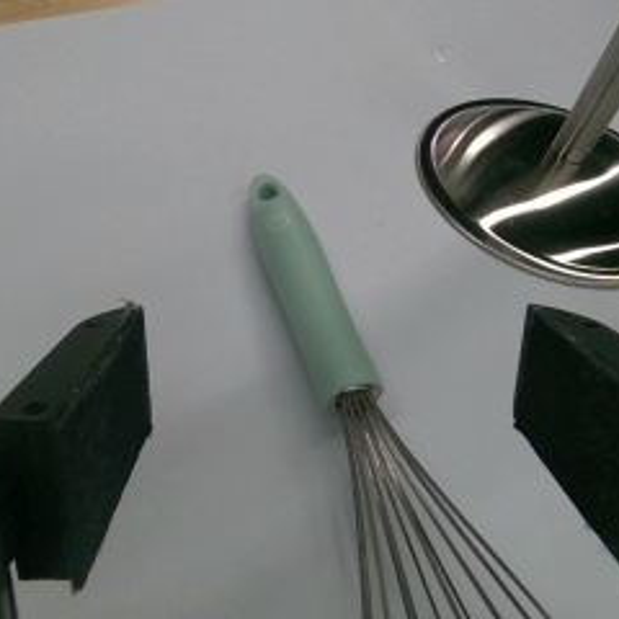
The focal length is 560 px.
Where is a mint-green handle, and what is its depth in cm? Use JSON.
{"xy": [341, 370], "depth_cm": 18.5}
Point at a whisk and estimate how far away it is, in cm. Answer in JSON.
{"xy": [434, 571], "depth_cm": 17.4}
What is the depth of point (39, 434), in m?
0.066
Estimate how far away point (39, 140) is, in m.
0.282
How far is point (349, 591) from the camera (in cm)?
17.0
